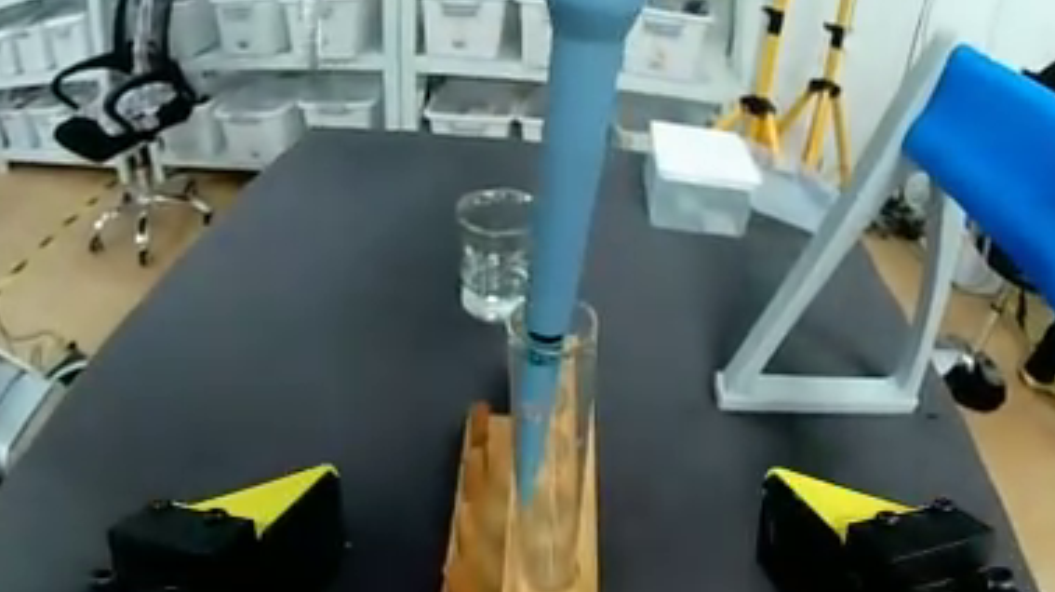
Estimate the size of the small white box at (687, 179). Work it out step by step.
Real size ≈ 11.0 cm
Edge pixels: (645, 174), (756, 188)
Size in pixels = √((756 − 645)² + (188 − 174)²) = 112 px
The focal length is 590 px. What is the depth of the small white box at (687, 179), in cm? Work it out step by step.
Distance from the camera = focal length × real size / size in pixels = 590 × 11.0 / 112 = 57.9 cm
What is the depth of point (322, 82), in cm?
211.8
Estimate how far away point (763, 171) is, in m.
0.627
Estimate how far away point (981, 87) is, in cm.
21.3
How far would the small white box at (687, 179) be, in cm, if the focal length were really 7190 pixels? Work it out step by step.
Distance from the camera = focal length × real size / size in pixels = 7190 × 11.0 / 112 = 706.2 cm
